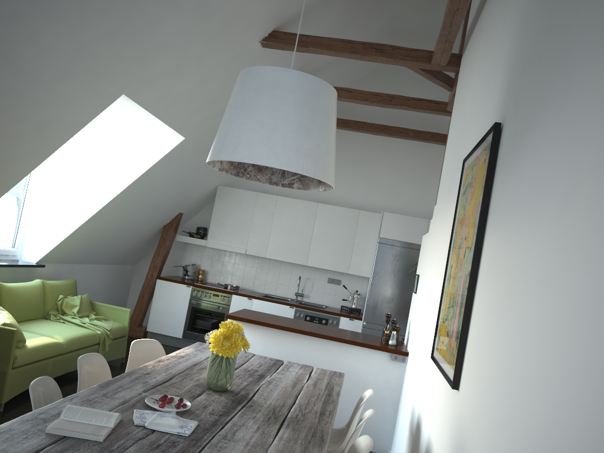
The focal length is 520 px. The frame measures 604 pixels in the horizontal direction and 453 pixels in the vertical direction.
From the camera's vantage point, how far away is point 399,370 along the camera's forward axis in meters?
4.62

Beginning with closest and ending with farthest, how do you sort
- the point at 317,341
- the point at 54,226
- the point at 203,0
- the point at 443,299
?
the point at 443,299
the point at 203,0
the point at 317,341
the point at 54,226

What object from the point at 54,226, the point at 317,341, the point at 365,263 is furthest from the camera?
the point at 365,263

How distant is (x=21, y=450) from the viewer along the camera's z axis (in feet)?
5.52

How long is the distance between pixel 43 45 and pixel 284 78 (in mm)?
1716

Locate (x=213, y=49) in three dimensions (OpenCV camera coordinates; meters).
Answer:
(-0.77, -1.54, 4.57)

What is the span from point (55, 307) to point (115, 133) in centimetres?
198

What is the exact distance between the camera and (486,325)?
195cm

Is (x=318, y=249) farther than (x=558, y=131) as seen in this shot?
Yes

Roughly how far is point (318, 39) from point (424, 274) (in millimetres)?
2378

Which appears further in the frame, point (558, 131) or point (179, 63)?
point (179, 63)

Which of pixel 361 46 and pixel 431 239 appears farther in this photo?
pixel 361 46

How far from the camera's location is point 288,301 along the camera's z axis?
7782 millimetres

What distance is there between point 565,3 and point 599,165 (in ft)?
2.59

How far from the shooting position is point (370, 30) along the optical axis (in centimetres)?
660

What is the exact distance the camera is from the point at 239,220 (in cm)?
756

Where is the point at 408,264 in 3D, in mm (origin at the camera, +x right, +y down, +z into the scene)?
(1403, 501, 6892)

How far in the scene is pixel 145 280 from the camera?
295 inches

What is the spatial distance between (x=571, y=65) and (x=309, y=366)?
287cm

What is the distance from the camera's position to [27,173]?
14.0 ft

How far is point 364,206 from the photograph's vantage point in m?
7.81

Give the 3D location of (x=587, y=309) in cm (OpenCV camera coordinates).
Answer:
(60, 18, 110)

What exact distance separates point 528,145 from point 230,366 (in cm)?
181
